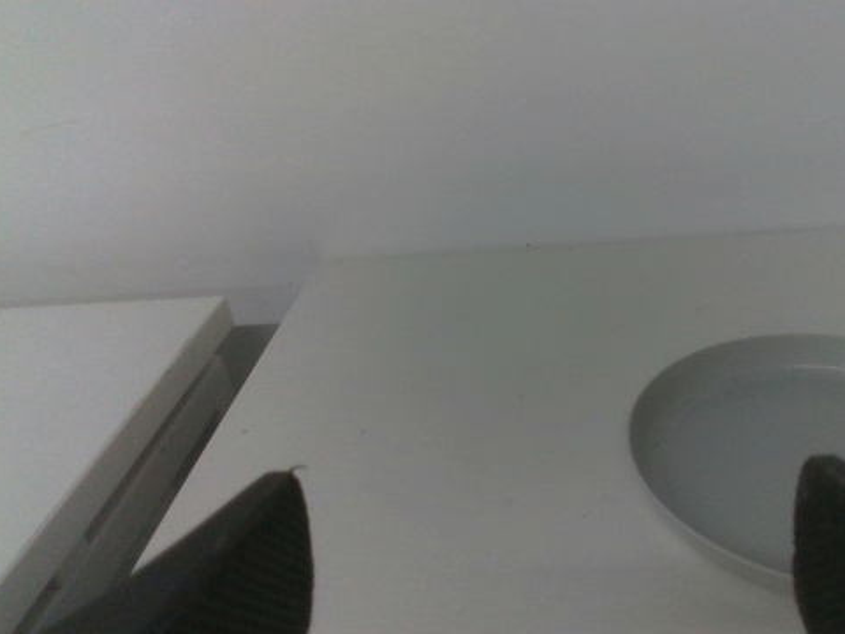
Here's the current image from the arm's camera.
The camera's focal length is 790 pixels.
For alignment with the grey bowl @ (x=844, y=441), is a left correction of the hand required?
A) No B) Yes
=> A)
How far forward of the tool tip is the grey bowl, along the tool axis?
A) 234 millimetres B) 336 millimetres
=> A)
